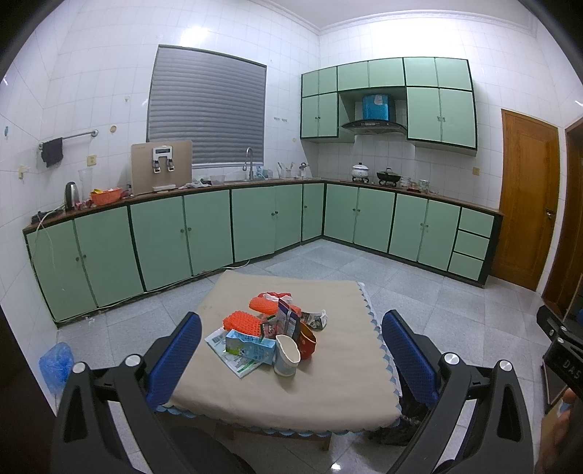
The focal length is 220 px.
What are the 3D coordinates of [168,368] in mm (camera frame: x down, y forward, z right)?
(54, 78, -55)

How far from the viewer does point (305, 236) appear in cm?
267.6

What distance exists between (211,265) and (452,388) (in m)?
1.959

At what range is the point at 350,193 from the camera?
2491 mm

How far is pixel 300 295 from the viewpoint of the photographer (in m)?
0.745

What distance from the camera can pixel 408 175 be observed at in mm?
2394

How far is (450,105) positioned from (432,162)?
31.49 inches

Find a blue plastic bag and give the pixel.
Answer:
(54,360)

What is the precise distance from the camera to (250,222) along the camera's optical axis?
2039 millimetres

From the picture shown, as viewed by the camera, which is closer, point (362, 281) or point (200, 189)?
point (200, 189)

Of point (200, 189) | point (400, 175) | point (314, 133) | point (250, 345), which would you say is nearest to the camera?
point (250, 345)

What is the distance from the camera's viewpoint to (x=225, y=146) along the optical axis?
214.8 cm

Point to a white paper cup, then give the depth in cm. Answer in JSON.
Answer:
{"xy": [286, 356], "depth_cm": 40.2}

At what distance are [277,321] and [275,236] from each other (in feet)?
6.090

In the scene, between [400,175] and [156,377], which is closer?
[156,377]

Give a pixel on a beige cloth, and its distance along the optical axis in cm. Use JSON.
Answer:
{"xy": [320, 387], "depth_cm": 40.0}

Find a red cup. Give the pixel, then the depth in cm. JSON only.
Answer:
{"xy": [306, 341], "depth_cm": 44.4}

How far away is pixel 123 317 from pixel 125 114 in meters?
1.688

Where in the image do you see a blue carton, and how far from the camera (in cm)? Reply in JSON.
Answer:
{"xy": [249, 346], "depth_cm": 45.4}

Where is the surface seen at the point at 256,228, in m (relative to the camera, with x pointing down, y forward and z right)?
(-0.192, 2.103, -0.334)

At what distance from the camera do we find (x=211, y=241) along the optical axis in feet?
5.886

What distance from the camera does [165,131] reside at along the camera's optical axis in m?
1.628
